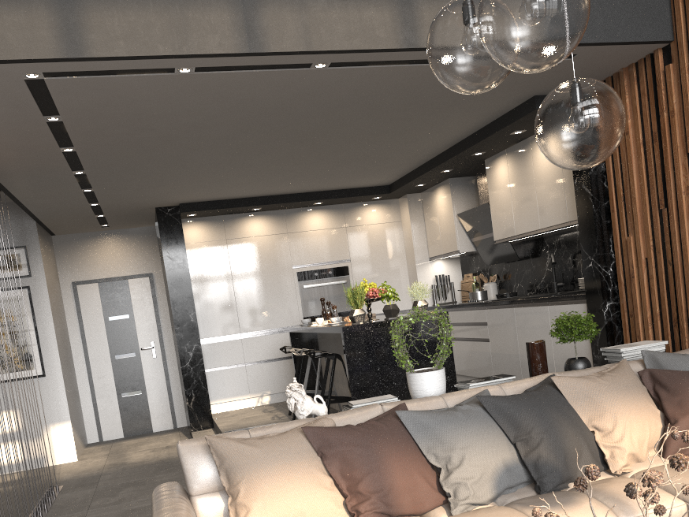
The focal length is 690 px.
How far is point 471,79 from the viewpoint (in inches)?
71.5

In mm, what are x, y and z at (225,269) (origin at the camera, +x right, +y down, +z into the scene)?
(-1409, 135, 8263)

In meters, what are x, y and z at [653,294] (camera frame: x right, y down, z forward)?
(2.12, 0.24, 4.69)

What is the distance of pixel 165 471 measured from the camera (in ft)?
20.6

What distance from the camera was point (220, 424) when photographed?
7.16 metres

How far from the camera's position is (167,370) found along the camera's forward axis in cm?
897

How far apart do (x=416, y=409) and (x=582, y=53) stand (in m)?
2.53

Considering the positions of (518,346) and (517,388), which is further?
(518,346)

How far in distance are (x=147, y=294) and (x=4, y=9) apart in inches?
232

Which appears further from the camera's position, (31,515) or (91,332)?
(91,332)

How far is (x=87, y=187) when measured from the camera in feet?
20.9

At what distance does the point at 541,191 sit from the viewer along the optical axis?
239 inches

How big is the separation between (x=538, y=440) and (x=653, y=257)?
2236 mm

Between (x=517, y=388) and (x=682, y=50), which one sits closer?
(x=517, y=388)

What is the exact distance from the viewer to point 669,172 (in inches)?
176

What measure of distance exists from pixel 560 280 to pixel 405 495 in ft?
14.2

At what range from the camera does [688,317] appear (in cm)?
441

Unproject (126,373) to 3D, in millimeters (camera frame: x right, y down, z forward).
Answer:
(-2805, 1473, 8840)

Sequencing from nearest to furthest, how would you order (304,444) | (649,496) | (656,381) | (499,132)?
(649,496) < (304,444) < (656,381) < (499,132)

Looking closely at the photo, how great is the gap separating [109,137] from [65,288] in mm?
4513

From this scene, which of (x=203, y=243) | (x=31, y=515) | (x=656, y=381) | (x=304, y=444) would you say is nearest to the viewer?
(x=304, y=444)

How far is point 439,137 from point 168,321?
4.62 meters

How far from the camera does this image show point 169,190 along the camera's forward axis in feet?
22.8
